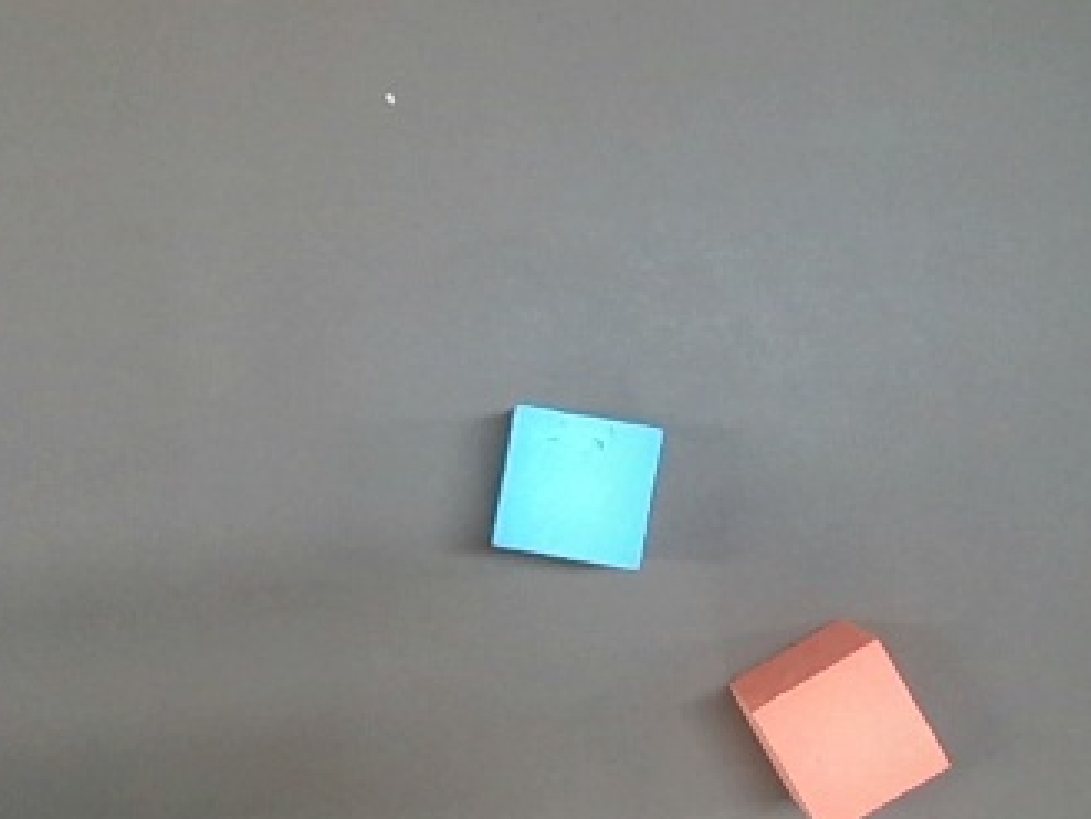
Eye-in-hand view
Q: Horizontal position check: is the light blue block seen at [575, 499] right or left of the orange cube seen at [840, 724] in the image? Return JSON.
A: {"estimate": "left"}
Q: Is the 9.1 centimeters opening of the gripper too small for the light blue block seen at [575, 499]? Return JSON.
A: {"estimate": false}
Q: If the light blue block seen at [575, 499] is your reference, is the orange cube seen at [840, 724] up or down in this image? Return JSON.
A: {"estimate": "down"}
